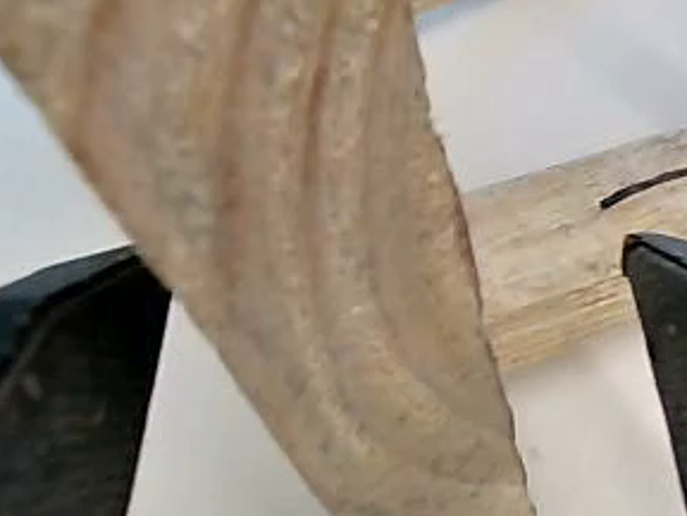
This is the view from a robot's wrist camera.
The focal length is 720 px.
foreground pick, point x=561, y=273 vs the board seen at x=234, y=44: the board seen at x=234, y=44
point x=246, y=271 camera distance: 68 mm
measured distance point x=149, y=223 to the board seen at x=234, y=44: 17 mm
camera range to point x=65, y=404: 72 mm
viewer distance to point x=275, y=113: 65 mm
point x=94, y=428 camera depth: 76 mm
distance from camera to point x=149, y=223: 63 mm
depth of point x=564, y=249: 161 mm
